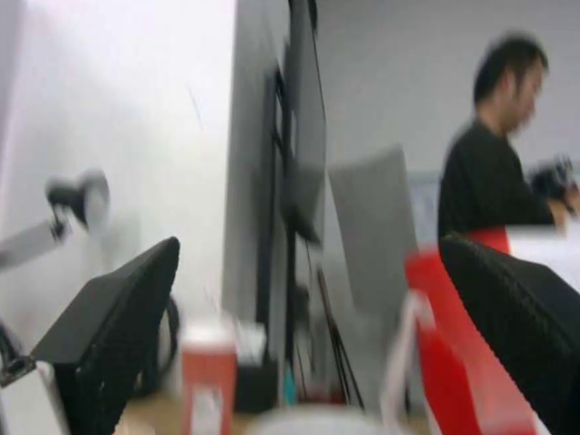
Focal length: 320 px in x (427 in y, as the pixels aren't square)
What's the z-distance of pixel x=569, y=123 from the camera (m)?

That's 2.773 metres.

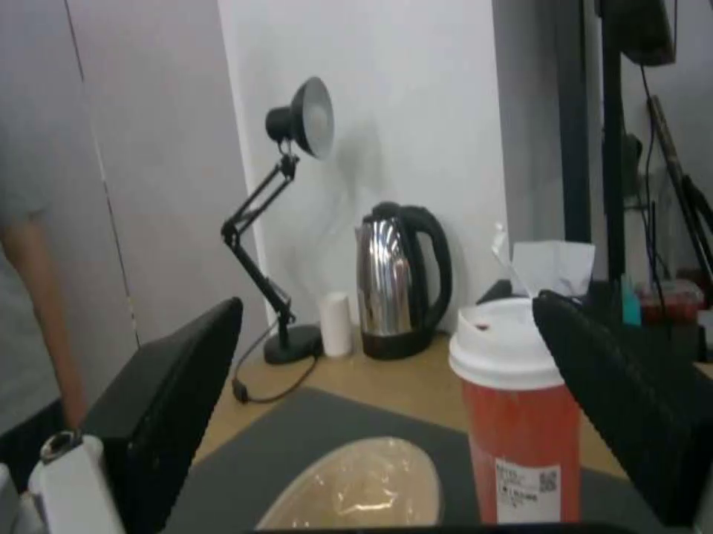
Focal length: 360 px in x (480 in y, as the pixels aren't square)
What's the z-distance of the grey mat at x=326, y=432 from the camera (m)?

That's 0.563 metres.

